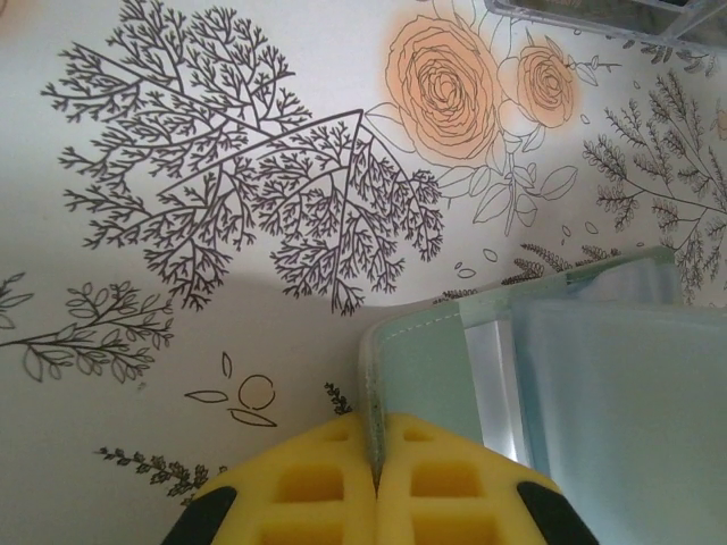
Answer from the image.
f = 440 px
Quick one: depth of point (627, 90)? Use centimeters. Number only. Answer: 16.2
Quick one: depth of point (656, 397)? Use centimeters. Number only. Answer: 8.8
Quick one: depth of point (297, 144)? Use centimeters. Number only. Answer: 9.7
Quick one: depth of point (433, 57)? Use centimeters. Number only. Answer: 11.7
